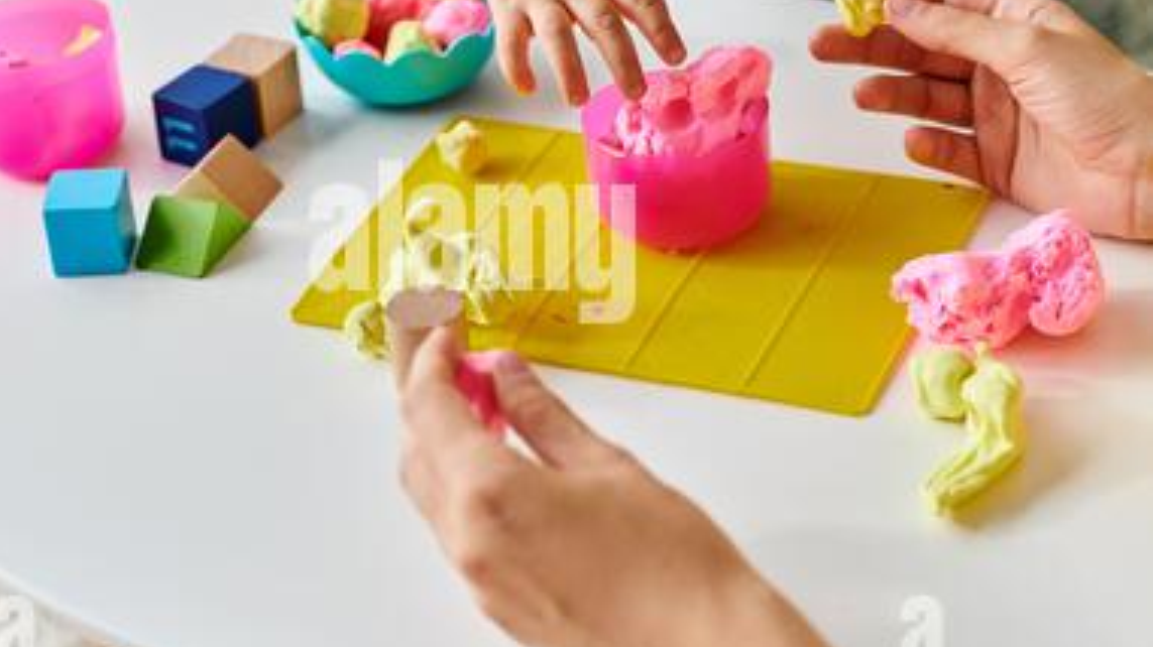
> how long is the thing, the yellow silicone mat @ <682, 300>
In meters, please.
Approximately 0.290 m.
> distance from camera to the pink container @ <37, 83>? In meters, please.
Approximately 1.536 m.
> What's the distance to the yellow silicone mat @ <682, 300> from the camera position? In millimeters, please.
Approximately 1433 mm.
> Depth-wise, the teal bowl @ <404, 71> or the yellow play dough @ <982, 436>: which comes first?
The yellow play dough.
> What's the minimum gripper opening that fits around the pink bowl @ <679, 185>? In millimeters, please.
Approximately 86 mm.
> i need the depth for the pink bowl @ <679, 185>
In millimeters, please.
Approximately 1446 mm.
